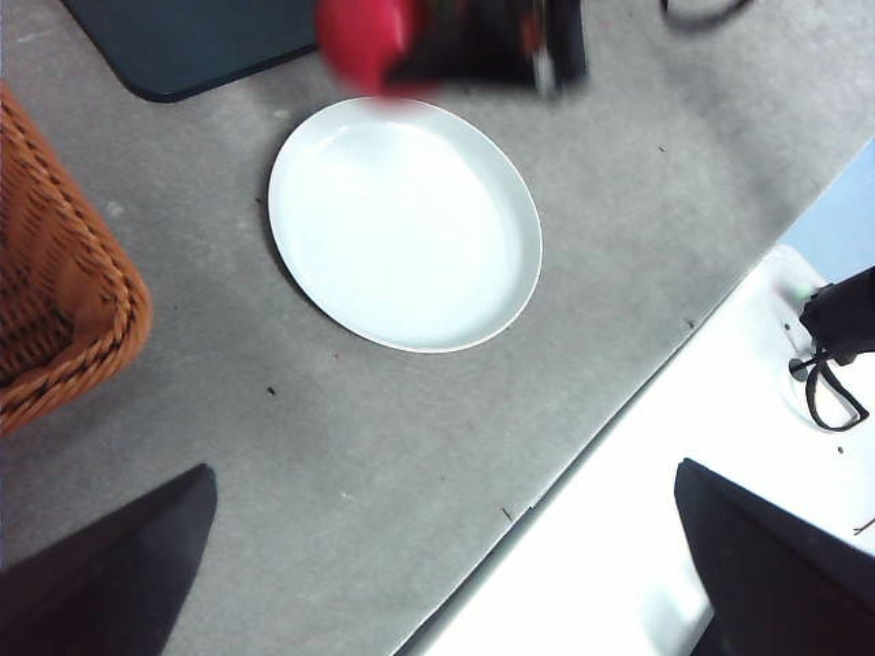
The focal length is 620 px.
Side to side, the width of the white-looking plate is about 7.5 inches.
Of the white-looking plate and the tomato, the one nearer the lens is the tomato.
